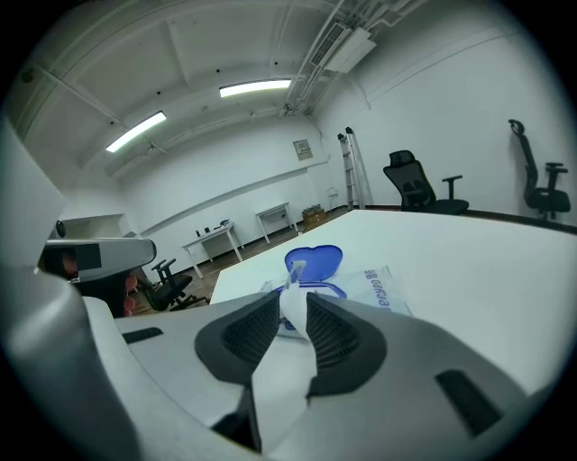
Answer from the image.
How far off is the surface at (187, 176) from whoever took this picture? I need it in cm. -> 264.9 centimeters
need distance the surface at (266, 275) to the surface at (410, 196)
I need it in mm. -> 1534 millimeters
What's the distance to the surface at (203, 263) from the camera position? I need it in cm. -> 311.4 centimeters
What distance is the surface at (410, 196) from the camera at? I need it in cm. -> 107.7 centimeters
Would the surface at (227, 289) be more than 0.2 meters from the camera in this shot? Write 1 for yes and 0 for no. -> 1
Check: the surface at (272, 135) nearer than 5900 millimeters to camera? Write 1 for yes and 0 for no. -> 1
